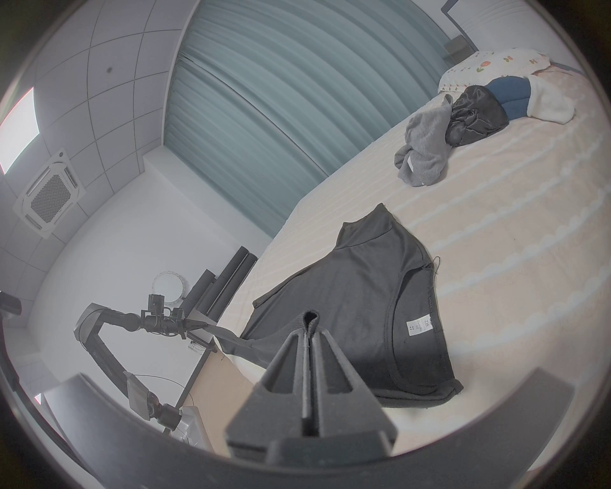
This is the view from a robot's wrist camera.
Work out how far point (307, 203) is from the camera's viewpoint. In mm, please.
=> 1326 millimetres
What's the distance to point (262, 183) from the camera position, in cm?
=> 210.2 centimetres
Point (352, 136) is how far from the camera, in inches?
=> 50.9 inches
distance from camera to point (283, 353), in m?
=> 0.070 metres
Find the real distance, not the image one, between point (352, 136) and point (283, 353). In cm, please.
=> 165.7 centimetres
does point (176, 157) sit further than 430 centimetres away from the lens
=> no
